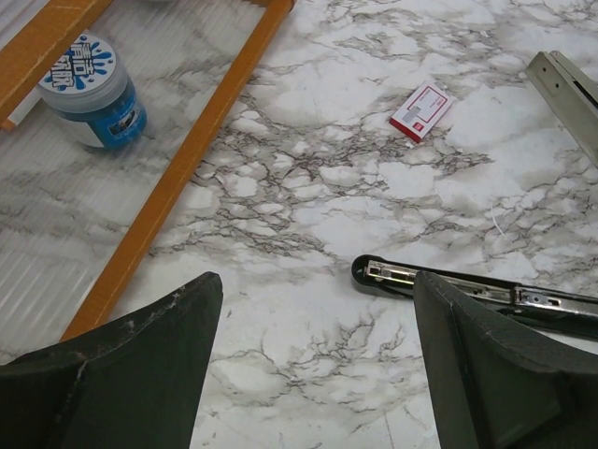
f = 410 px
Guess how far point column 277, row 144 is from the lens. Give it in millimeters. About 402 millimeters.
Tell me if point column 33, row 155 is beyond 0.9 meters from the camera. no
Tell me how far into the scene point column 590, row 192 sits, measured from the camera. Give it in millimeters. Somewhere near 399 millimeters.
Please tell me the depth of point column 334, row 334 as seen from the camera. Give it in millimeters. I'd say 333 millimeters.
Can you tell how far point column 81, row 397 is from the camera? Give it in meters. 0.068 meters from the camera.
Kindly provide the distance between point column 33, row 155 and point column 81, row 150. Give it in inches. Best guess: 1.6 inches.
